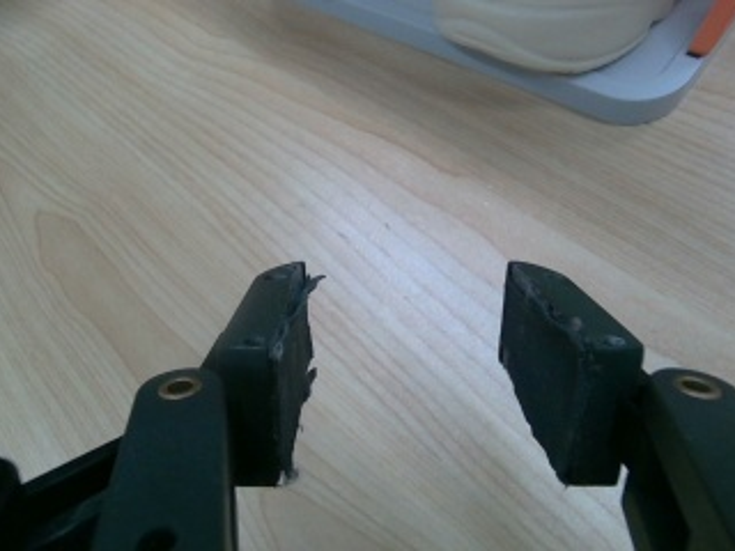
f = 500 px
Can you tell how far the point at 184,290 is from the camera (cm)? The point at 184,290 sits about 19.7 centimetres away.
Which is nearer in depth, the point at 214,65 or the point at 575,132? Going with the point at 575,132.
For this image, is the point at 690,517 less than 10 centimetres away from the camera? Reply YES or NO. YES.
